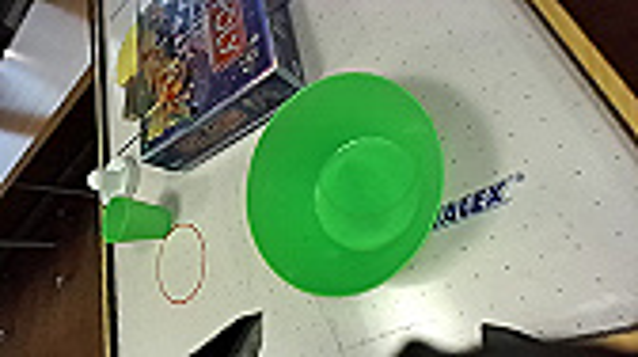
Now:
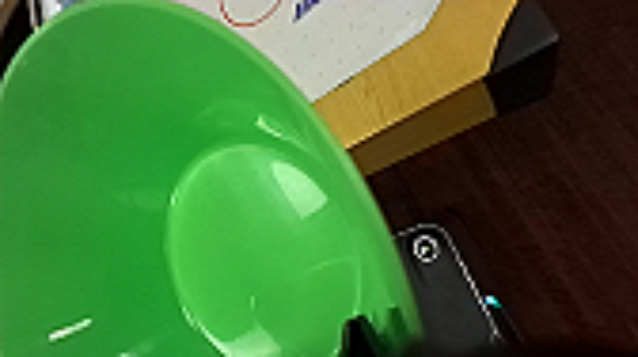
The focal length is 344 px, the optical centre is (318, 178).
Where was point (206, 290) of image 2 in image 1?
out of view
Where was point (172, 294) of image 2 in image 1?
out of view
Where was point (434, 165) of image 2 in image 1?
hidden
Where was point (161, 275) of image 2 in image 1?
out of view
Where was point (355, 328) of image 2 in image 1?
on the gripper
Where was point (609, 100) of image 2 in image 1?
out of view
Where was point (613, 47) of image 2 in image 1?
out of view
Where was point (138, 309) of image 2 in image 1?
out of view
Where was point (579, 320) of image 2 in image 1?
out of view
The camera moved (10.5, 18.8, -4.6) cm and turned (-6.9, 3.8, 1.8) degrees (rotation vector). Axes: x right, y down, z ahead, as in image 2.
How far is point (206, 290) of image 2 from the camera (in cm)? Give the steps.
Match in image 1: out of view, so can't triangulate
Estimated depth ≈ 17.5 cm
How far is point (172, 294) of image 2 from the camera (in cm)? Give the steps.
Match in image 1: out of view, so can't triangulate
Estimated depth ≈ 18.2 cm
